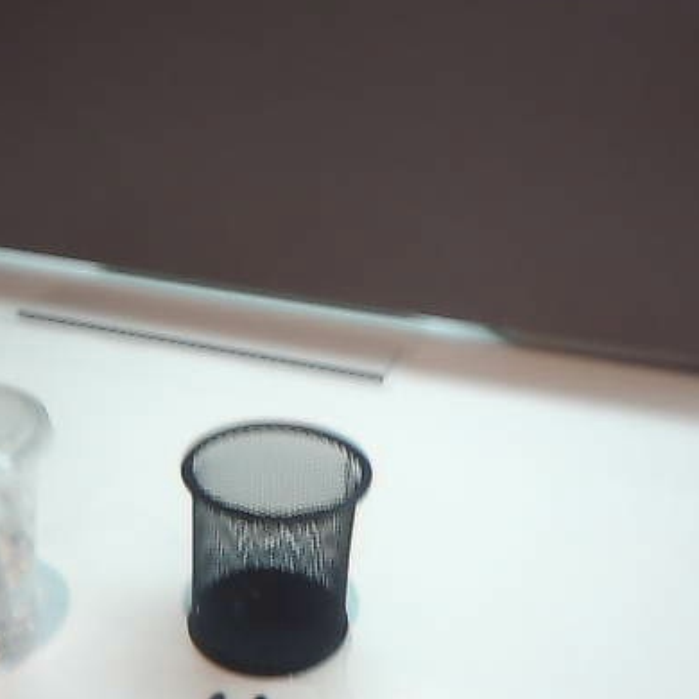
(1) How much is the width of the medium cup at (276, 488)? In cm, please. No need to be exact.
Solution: 7 centimetres
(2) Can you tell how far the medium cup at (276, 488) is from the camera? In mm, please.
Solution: 411 millimetres
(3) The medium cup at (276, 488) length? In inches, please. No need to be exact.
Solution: 5 inches
